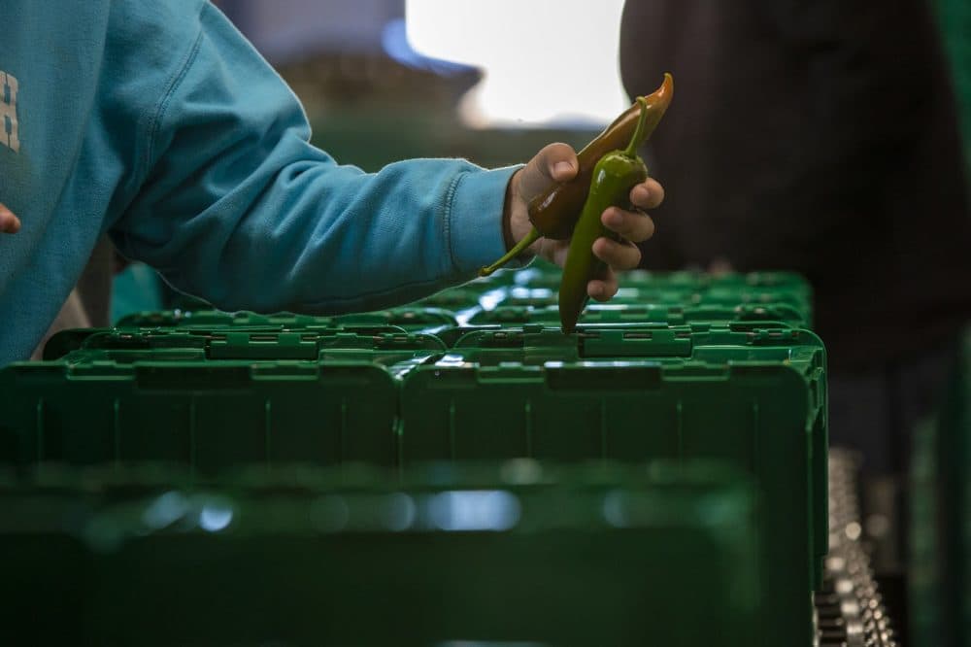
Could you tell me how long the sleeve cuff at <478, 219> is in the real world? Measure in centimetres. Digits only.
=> 9.1
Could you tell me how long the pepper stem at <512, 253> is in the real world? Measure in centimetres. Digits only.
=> 6.1
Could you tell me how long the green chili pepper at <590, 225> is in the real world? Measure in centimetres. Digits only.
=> 19.2
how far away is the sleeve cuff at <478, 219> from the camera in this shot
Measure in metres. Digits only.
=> 1.740
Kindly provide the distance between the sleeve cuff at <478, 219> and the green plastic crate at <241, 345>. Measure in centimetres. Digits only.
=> 24.4
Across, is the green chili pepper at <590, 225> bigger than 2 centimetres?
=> yep
